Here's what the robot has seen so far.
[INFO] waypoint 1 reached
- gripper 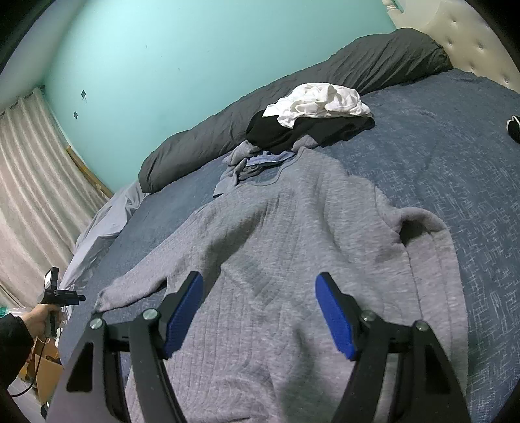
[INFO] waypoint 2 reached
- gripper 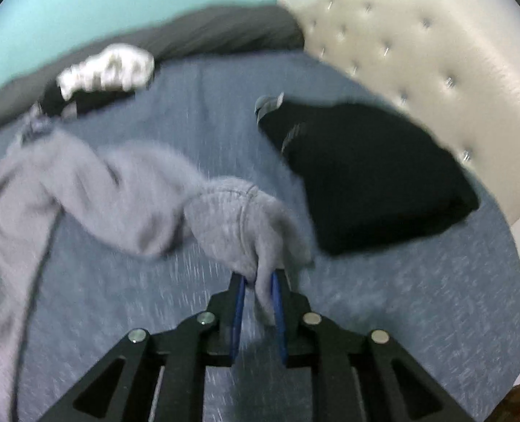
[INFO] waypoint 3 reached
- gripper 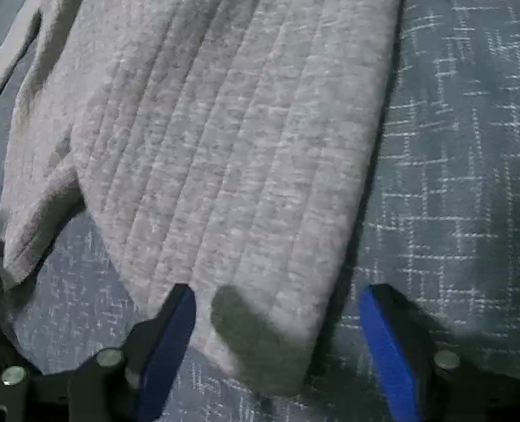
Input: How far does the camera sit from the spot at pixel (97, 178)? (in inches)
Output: 6.6 in
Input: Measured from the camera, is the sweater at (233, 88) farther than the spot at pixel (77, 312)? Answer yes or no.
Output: no
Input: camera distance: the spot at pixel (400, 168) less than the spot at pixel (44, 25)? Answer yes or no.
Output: yes
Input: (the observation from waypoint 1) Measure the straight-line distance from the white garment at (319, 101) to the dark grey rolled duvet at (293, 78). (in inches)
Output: 16.1 in
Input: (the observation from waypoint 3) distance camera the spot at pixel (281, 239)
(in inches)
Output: 5.0 in
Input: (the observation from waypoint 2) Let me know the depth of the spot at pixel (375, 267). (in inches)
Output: 7.3 in
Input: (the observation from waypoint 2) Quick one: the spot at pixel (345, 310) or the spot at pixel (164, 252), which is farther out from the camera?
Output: the spot at pixel (164, 252)
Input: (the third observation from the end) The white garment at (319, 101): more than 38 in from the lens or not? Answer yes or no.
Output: no
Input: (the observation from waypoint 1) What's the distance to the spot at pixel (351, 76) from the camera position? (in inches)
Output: 21.5 in
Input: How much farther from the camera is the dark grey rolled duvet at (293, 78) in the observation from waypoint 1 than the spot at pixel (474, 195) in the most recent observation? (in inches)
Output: 24.6 in
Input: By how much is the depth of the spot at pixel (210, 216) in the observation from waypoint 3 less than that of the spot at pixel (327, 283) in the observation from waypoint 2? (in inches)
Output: 1.4 in
